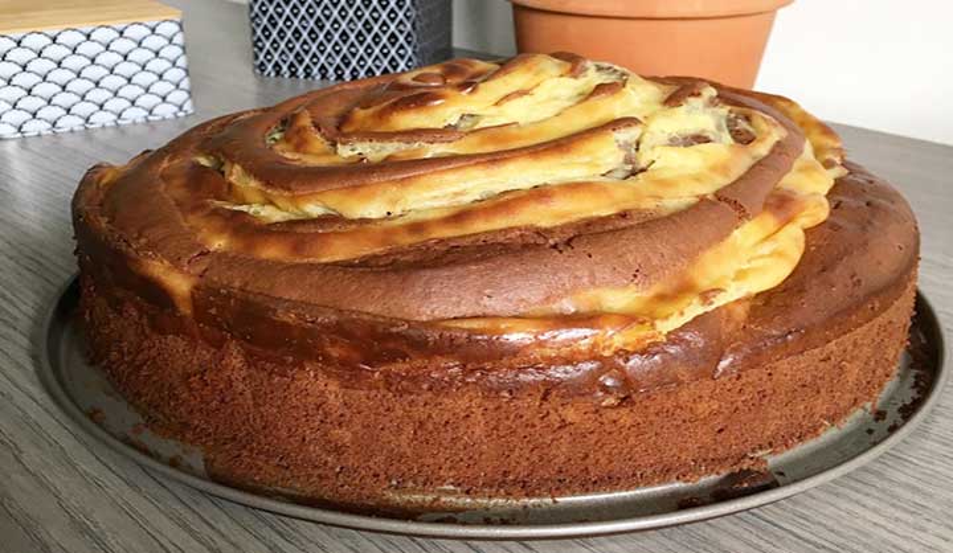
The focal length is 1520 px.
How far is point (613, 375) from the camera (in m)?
0.444
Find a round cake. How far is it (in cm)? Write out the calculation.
Position in the image: (497, 286)
Endpoints: (86, 293), (913, 273)
Size in pixels = √((913 - 86)² + (293 - 273)²) = 827 px
Actual size ≈ 25.4 cm
Distance = focal length · actual size / size in pixels = 1520 · 25.4 / 827 = 46.7 cm
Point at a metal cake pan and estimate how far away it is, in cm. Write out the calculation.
Position in the image: (547, 511)
Endpoints: (50, 392), (891, 445)
Size in pixels = √((891 - 50)² + (445 - 392)²) = 843 px
Actual size ≈ 26.0 cm
Distance = focal length · actual size / size in pixels = 1520 · 26.0 / 843 = 46.9 cm
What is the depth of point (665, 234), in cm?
45.9
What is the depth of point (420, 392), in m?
0.445
